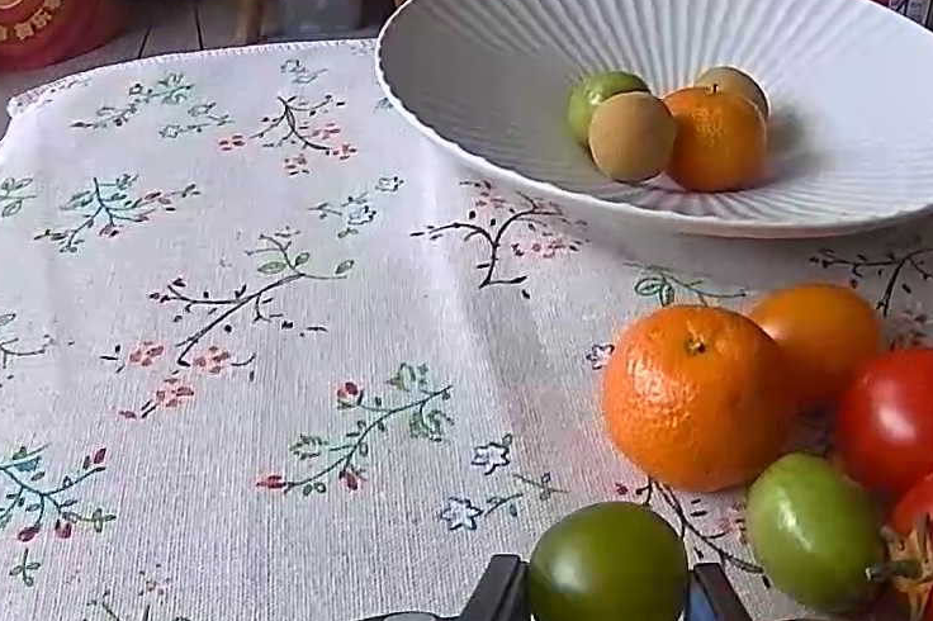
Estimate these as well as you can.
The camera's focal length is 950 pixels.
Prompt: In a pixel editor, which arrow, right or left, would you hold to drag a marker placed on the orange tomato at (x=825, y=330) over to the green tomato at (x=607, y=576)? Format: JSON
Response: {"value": "left"}

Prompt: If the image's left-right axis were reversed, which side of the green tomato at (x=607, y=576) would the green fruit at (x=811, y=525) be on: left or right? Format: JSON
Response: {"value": "left"}

